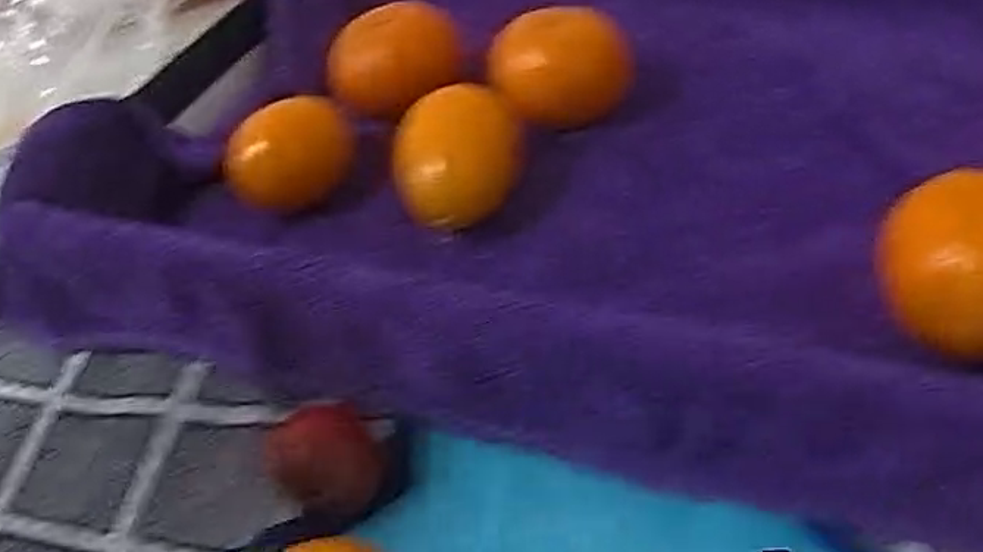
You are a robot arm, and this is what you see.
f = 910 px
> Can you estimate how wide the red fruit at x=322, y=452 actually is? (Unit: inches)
~0.8 in.
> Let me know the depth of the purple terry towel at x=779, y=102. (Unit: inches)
~10.0 in.
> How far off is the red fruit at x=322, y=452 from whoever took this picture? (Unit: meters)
~0.175 m.
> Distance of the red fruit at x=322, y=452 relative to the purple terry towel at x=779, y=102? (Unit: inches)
~6.6 in.
